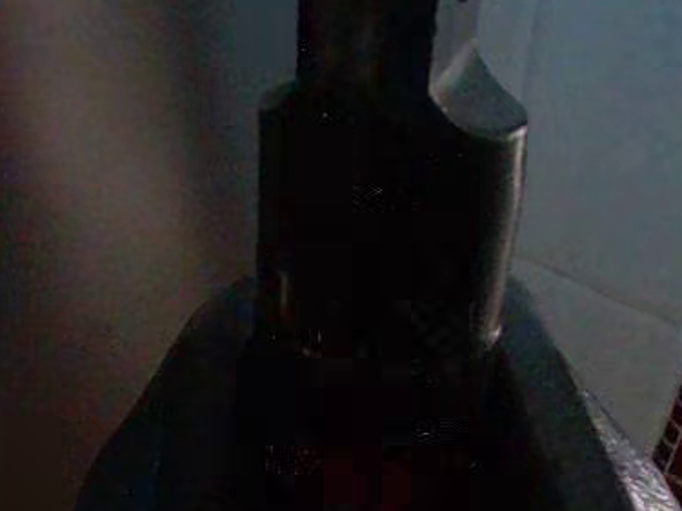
### I'd like the distance from the camera to the surface at (x=293, y=88).
62 millimetres

### How far is the surface at (x=648, y=282) located from the surface at (x=544, y=55)?
186 millimetres

### How much farther away does the surface at (x=544, y=55) sit than the surface at (x=621, y=462)?
496 millimetres

### Does the surface at (x=293, y=330) appear closer to the camera than the surface at (x=648, y=282) in this picture?
yep

### how far between the surface at (x=630, y=100) and the surface at (x=615, y=177)
57 millimetres

